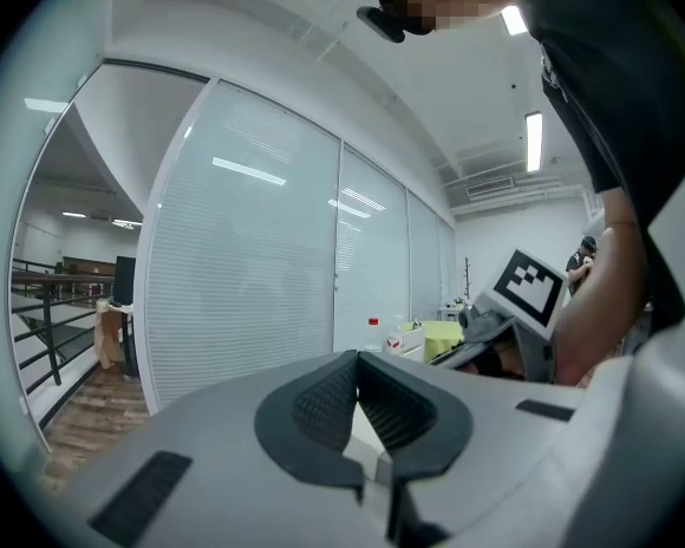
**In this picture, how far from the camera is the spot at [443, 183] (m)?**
3.214 m

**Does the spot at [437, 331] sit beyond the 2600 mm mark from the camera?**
no

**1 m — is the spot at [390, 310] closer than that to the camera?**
no

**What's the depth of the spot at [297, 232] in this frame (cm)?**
113.6 cm

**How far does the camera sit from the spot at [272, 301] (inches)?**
40.3 in

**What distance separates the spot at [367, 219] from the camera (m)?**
1.595 m

